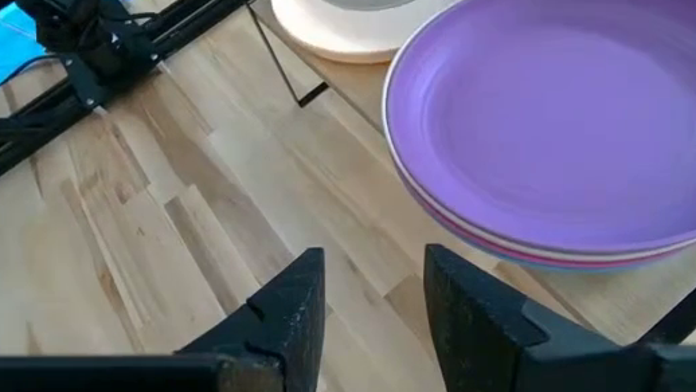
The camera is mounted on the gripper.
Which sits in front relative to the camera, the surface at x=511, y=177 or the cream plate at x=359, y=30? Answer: surface at x=511, y=177
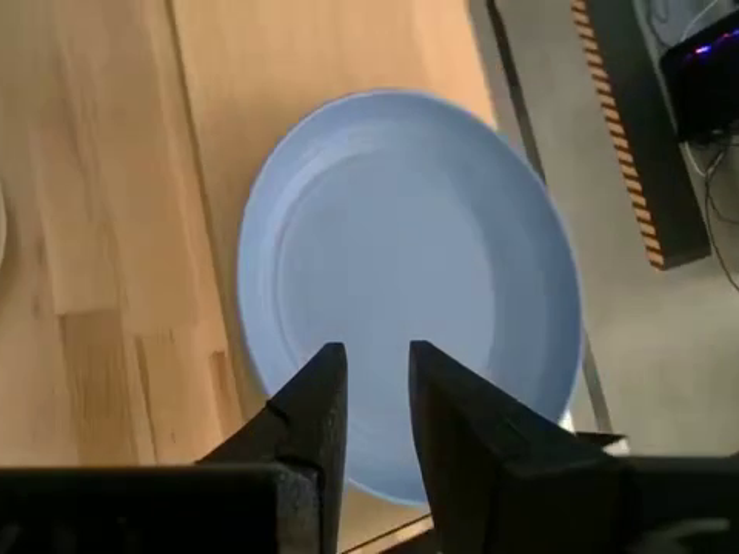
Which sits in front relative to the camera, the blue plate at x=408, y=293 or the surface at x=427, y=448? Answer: surface at x=427, y=448
